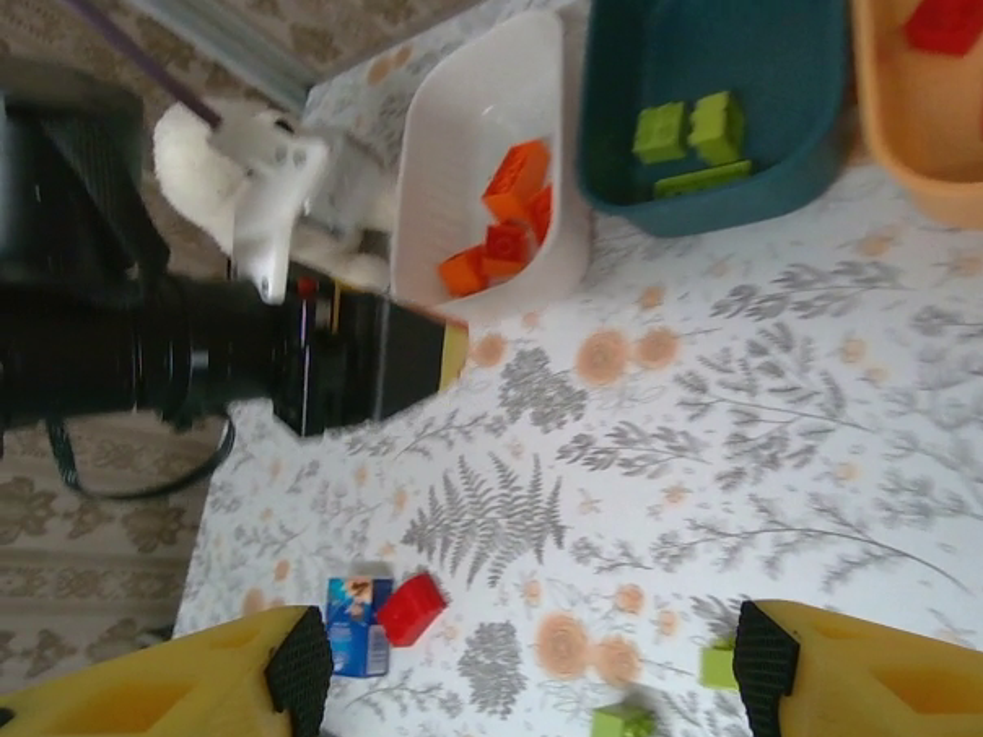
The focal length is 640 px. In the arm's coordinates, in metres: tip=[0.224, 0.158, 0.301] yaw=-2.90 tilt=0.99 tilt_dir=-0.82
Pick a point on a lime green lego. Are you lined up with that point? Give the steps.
Lime green lego: pixel (624, 728)
Where the gripper would land if lowered vertically: (878, 632)
Gap right in the image ≈ -0.130 m
Gap up in the image ≈ -0.045 m
Image right, in the arm's axes = (cos(yaw), sin(yaw)) = (cos(-2.90), sin(-2.90)) = (-0.971, -0.239)
Image up, in the arm's axes = (-sin(yaw), cos(yaw)) = (0.239, -0.971)
Move = gap right × image right + gap up × image up = -0.130 × (-0.971, -0.239) + (-0.045) × (0.239, -0.971) = (0.115, 0.075) m
Goal = tip + move = (0.224, 0.158) + (0.115, 0.075) = (0.339, 0.233) m
Distance to move = √(0.115² + 0.075²) = 0.137 m
Lined up (within 0.02 m)? 0.137 ≥ 0.02, so no
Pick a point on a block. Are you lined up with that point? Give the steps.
Block: pixel (659, 126)
Where the gripper would land if lowered vertically: (878, 632)
Gap right in the image ≈ -0.065 m
Gap up in the image ≈ 0.331 m
Image right, in the arm's axes = (cos(yaw), sin(yaw)) = (cos(-2.90), sin(-2.90)) = (-0.971, -0.239)
Image up, in the arm's axes = (-sin(yaw), cos(yaw)) = (0.239, -0.971)
Move = gap right × image right + gap up × image up = -0.065 × (-0.971, -0.239) + 0.331 × (0.239, -0.971) = (0.142, -0.306) m
Goal = tip + move = (0.224, 0.158) + (0.142, -0.306) = (0.366, -0.148) m
Distance to move = √(0.142² + (-0.306)²) = 0.337 m
Lined up (within 0.02 m)? 0.337 ≥ 0.02, so no
